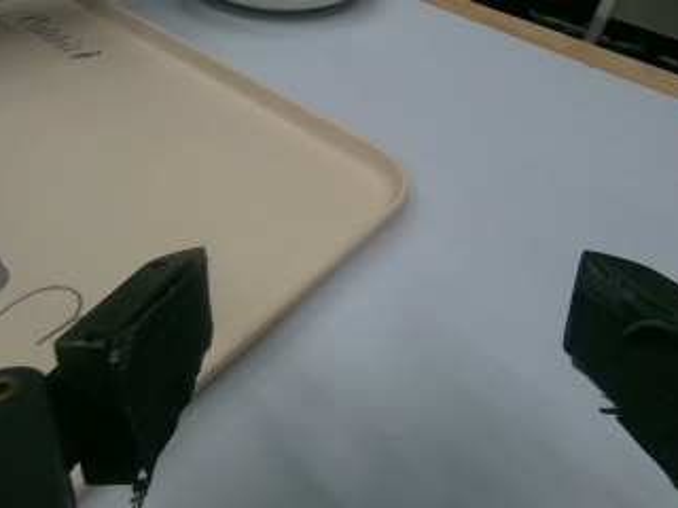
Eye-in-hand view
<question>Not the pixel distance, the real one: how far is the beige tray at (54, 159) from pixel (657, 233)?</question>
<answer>331 millimeters</answer>
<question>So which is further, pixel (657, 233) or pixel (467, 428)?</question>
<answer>pixel (657, 233)</answer>
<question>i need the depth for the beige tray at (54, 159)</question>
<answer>249 millimeters</answer>
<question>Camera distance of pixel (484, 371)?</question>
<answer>187 millimeters</answer>
